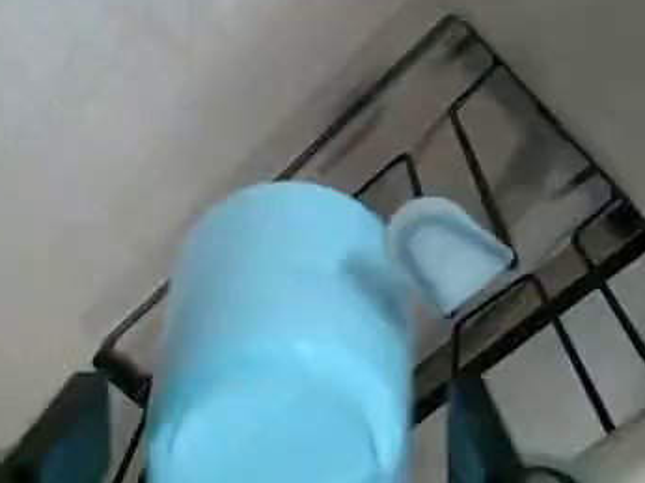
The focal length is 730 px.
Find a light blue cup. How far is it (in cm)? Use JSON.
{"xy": [280, 358], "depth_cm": 14.5}
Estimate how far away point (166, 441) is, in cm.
14.9
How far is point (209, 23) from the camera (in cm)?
29.5
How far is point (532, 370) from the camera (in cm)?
34.4
